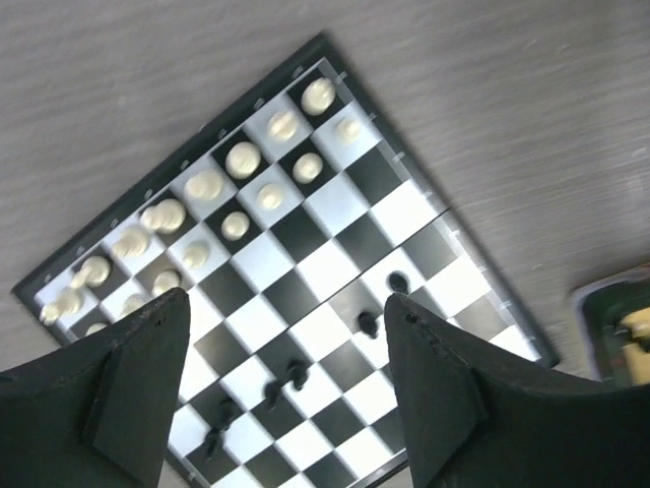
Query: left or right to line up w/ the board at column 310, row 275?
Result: Right.
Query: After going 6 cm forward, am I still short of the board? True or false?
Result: True.
